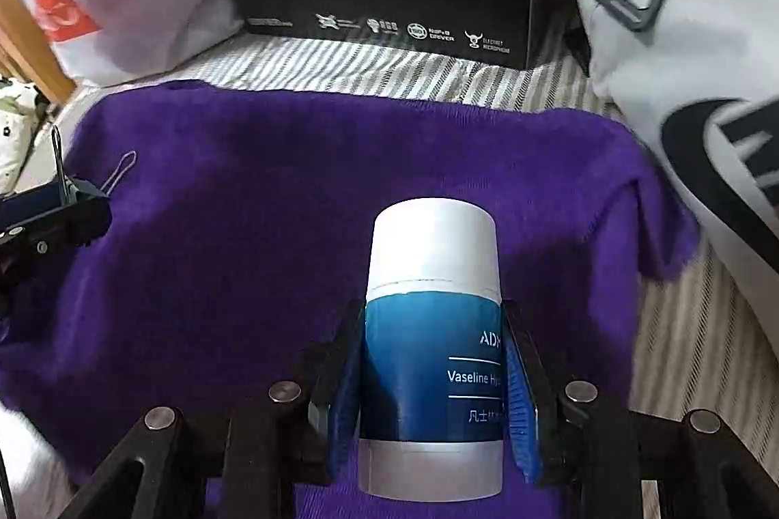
(1) Tell me: the white cap at column 433, row 244 or the purple towel at column 236, row 247, which is nearer the camera?
Solution: white cap
(2) Determine whether the white cap at column 433, row 244 is narrower than 2 centimetres.
Solution: No
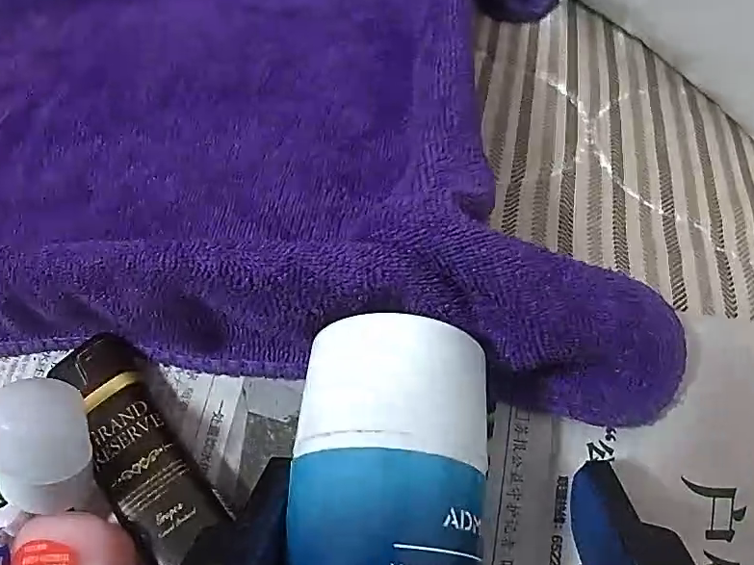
(3) Tell me: the white cap at column 397, row 382 or the purple towel at column 210, row 143, which is nearer the camera?
Solution: white cap
